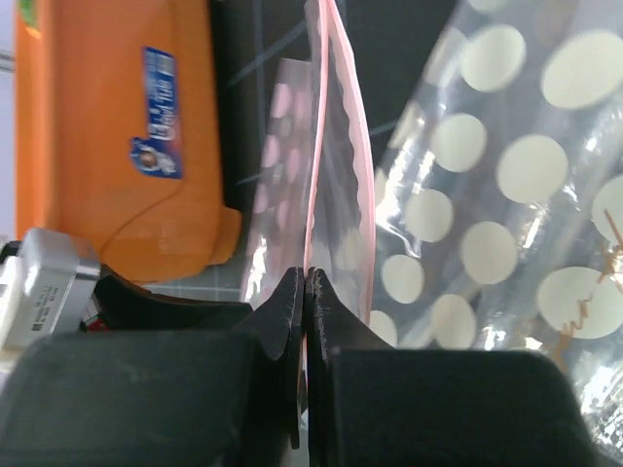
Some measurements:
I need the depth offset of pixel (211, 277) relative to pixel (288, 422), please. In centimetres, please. about 36.3 cm
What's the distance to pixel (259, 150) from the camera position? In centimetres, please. about 35.5 cm
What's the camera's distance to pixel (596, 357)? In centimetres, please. about 15.7 cm
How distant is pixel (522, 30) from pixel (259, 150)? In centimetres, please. about 23.5 cm
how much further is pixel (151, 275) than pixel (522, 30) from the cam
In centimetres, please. about 17.3 cm
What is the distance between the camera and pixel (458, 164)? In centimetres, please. about 19.3 cm
